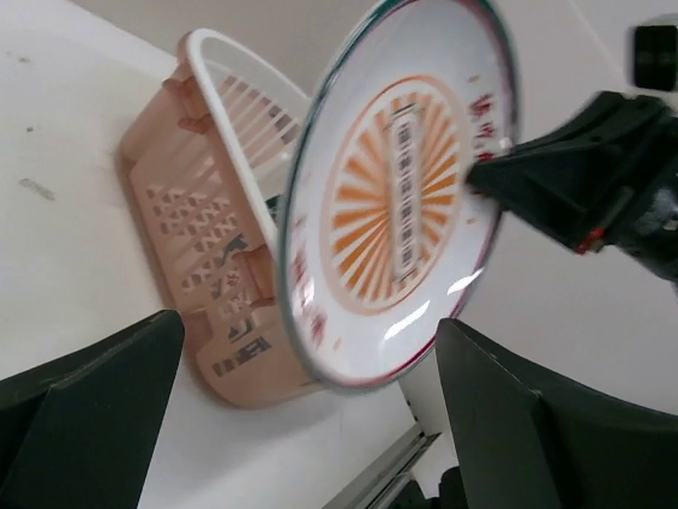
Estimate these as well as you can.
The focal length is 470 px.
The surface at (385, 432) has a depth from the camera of 71.7 cm.
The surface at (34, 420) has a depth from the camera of 7.4 cm.
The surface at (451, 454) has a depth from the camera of 85.9 cm.
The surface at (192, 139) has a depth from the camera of 43.7 cm.
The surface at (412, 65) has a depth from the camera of 21.8 cm.
